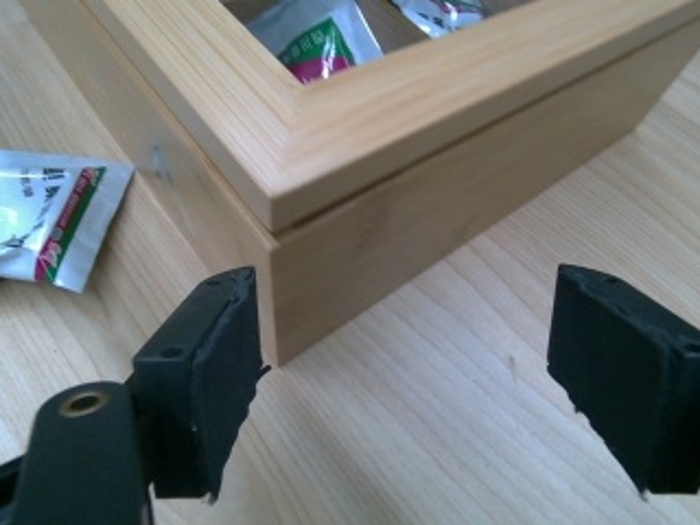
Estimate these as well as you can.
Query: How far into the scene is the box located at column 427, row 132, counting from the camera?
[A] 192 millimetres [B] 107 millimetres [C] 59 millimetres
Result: B
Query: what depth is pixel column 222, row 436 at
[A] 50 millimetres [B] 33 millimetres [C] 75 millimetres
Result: C
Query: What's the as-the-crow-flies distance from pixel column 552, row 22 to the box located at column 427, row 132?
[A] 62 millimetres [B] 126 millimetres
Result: A
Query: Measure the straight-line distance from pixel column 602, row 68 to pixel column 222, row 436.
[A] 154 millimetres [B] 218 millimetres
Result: A
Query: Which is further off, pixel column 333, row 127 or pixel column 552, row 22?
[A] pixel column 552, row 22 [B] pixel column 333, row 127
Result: A
